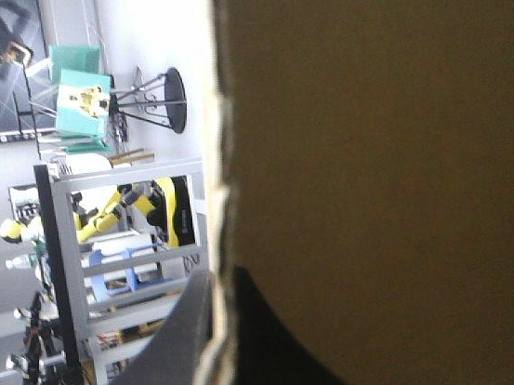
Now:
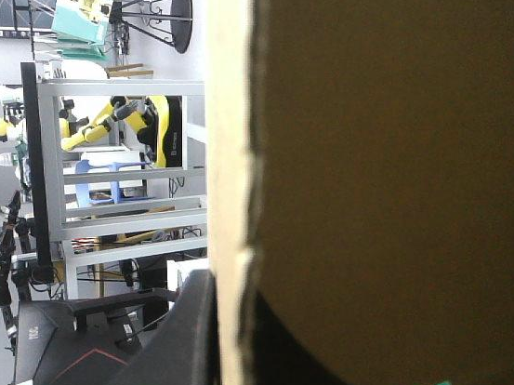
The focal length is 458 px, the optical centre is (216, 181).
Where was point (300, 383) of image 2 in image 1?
on the gripper
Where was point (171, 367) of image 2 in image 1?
on the gripper
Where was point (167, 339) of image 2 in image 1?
on the gripper
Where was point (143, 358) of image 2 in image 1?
on the gripper
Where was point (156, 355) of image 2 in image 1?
on the gripper
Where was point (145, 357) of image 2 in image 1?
on the gripper
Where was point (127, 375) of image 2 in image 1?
on the gripper
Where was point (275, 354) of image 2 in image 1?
on the gripper
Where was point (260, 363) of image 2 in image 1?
on the gripper
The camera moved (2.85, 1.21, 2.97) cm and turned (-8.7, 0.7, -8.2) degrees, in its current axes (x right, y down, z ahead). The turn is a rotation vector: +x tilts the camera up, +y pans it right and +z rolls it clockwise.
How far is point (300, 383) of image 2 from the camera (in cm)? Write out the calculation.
In image 1: it moves with the camera, so can't triangulate
Depth: about 6.8 cm
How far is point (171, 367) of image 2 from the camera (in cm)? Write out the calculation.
In image 1: it moves with the camera, so can't triangulate
Depth: about 7.3 cm
